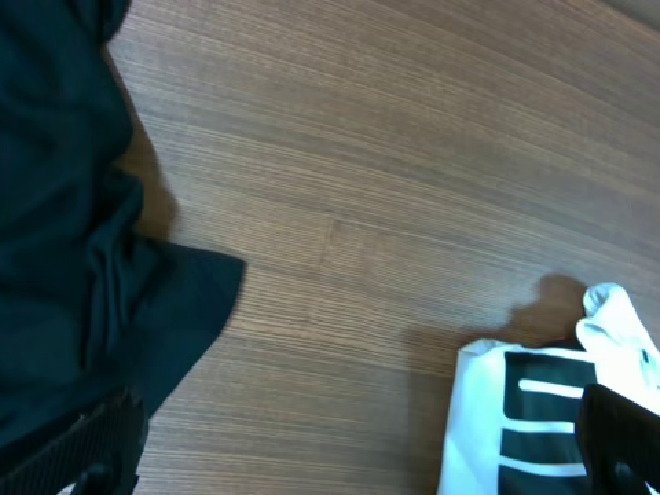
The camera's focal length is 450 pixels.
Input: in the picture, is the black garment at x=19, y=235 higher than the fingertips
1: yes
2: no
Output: 1
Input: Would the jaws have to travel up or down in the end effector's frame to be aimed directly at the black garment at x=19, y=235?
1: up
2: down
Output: 2
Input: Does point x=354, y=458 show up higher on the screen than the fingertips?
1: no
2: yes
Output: 1
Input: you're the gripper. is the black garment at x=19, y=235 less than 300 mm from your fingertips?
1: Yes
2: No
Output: 1
